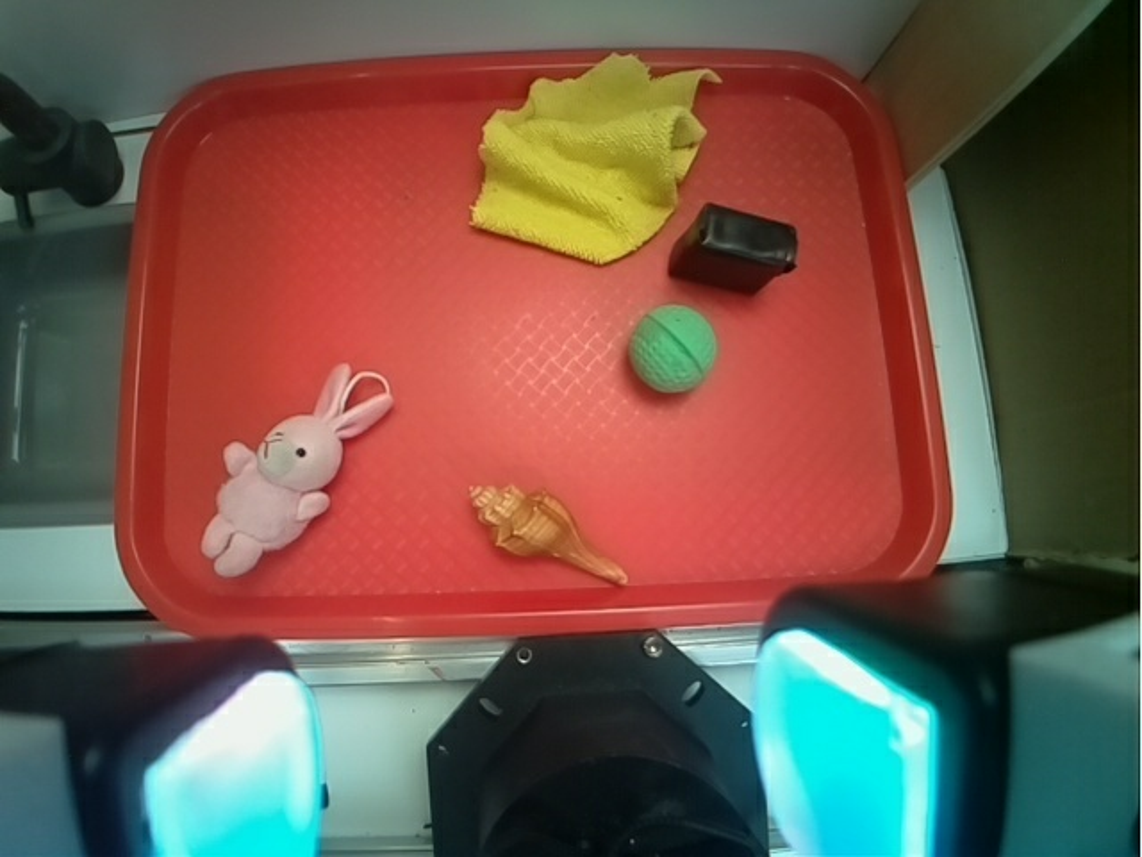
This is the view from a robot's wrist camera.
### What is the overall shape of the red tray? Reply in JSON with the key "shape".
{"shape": "rectangle with rounded corners"}

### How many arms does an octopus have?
Eight arms

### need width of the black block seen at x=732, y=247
3.9 centimeters.

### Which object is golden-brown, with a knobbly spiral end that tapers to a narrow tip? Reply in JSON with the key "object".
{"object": "seashell"}

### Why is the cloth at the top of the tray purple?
The cloth at the top of the tray is yellow, not purple.

